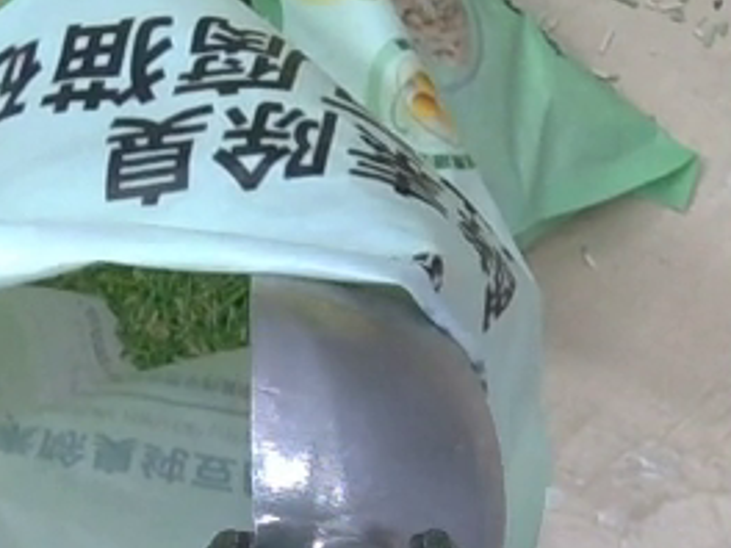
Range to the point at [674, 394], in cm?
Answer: Around 37.0 centimeters
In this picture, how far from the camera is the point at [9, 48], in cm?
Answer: Around 28.2 centimeters
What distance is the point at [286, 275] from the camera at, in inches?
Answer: Around 7.3 inches
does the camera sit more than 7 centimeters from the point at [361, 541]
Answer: Yes
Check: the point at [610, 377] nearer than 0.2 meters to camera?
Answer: No
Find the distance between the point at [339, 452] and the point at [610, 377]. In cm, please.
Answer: Around 24.0 centimeters
